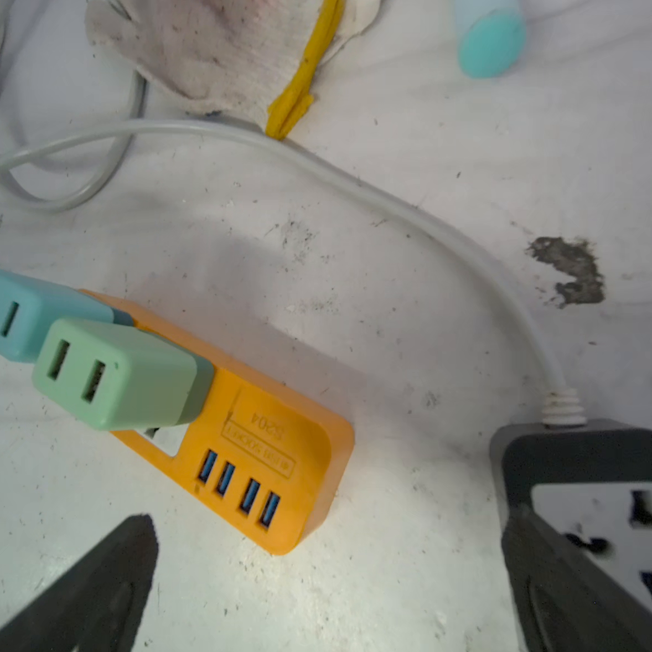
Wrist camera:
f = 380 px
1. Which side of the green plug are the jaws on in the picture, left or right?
right
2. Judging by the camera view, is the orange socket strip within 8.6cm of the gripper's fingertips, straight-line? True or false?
True.
